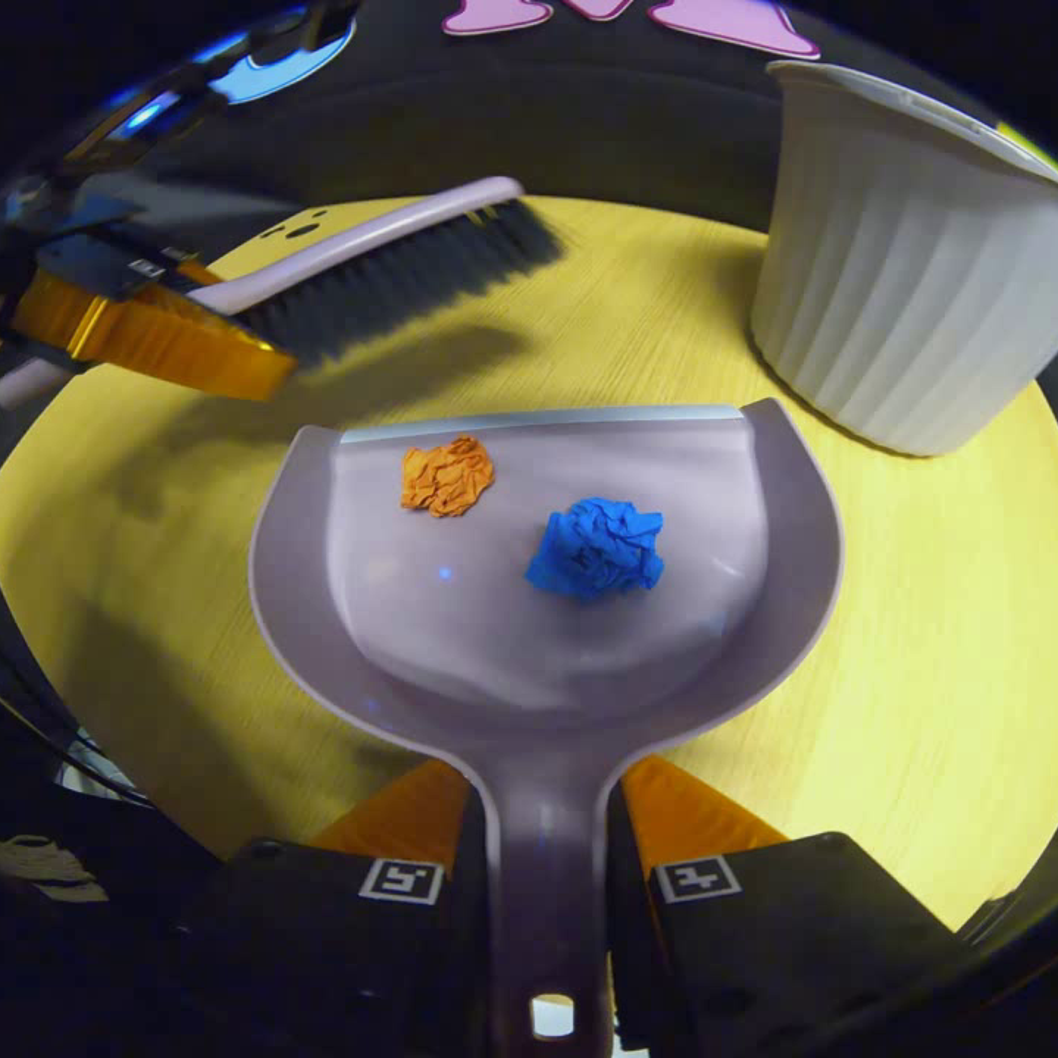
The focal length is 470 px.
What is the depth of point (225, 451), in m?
0.241
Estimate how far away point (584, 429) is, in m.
0.190
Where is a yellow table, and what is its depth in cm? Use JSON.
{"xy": [917, 707], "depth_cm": 13.8}
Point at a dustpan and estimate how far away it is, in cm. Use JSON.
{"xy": [456, 638], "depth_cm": 17.2}
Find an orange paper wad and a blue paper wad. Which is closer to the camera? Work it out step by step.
Orange paper wad: at (447, 475), depth ≈ 19.1 cm
Blue paper wad: at (597, 548), depth ≈ 16.9 cm
Depths: 16.9 < 19.1
Closer to the camera: blue paper wad
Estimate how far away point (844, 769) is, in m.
0.133
